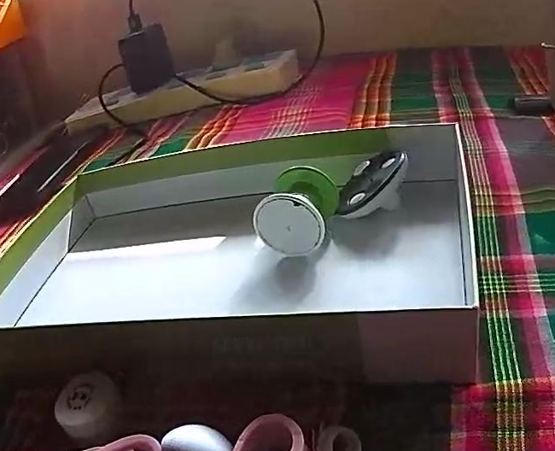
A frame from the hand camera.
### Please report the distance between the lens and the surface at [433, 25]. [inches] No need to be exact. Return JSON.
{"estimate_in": 21}

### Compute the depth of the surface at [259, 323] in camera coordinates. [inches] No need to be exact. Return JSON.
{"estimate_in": 7}

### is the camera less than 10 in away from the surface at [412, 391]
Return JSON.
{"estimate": true}

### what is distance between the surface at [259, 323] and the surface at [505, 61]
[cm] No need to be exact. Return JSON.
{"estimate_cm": 44}

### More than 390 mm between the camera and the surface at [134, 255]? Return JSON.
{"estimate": false}

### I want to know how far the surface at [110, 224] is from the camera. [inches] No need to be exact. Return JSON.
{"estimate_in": 13}

